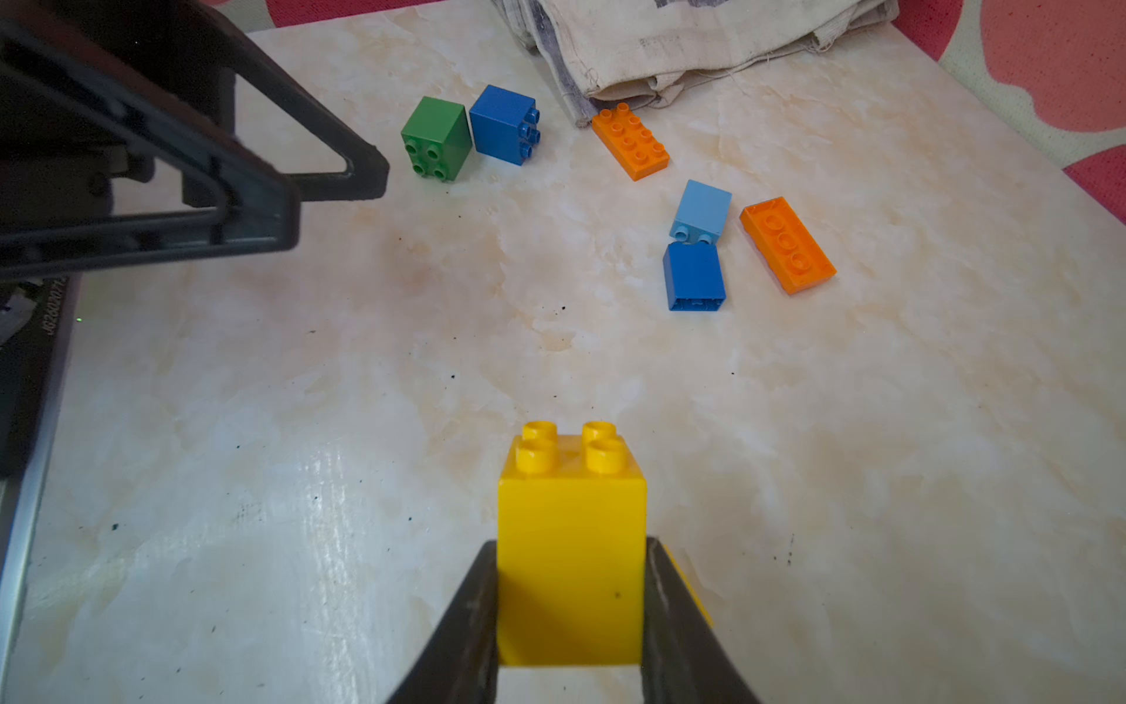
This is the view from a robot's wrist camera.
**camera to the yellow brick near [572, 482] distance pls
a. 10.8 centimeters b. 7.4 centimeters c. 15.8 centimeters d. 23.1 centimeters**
b

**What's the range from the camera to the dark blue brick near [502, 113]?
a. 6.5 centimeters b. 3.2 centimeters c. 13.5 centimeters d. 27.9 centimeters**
d

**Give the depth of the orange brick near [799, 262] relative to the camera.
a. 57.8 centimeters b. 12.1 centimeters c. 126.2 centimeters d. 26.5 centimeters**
d

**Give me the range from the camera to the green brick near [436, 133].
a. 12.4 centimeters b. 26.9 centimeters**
b

